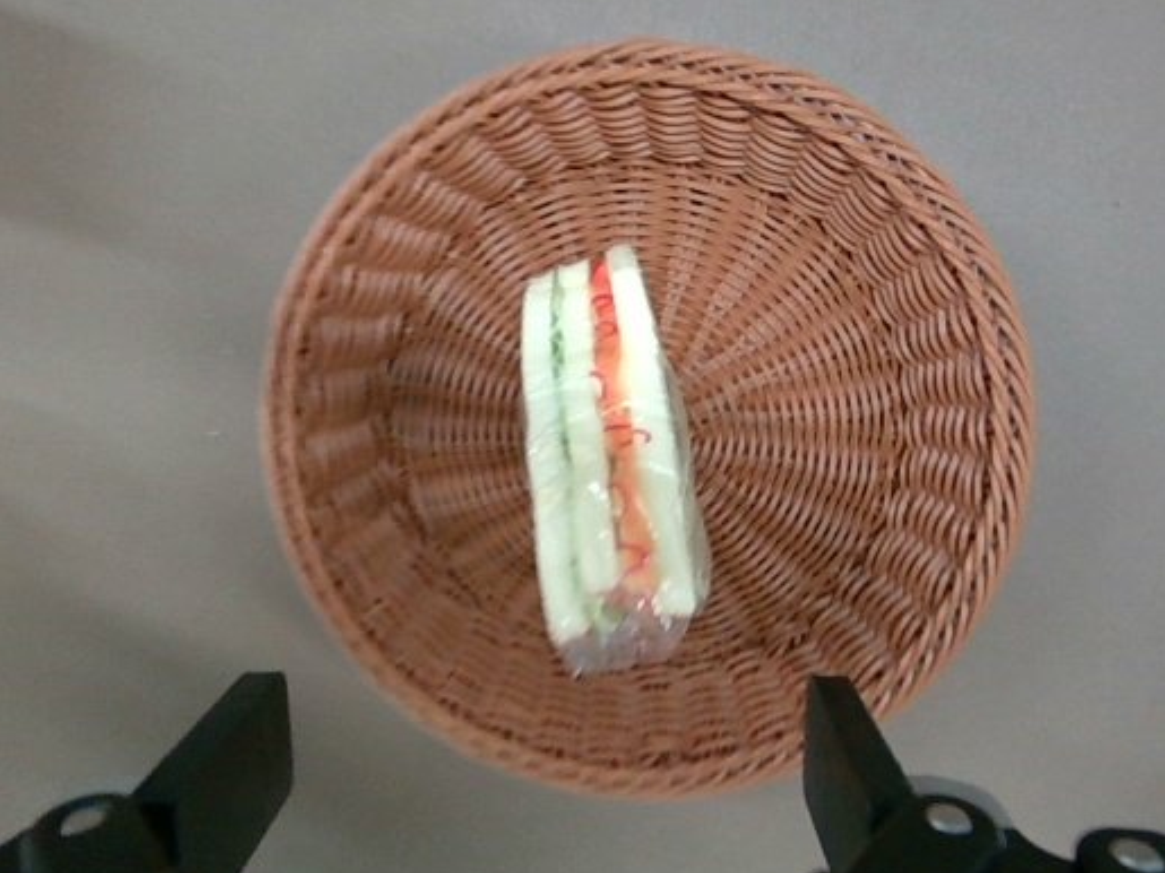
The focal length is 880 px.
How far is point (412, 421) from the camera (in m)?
0.380
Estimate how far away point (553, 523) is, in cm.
28.1
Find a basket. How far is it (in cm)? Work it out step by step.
Location: (831, 292)
Opposite edges: (317, 606), (978, 226)
Size in the image = √((978 - 317)² + (606 - 226)²) = 762 px
Actual size ≈ 29.1 cm
Distance = focal length × actual size / size in the image = 880 × 29.1 / 762 = 33.6 cm
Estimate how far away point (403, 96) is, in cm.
37.0
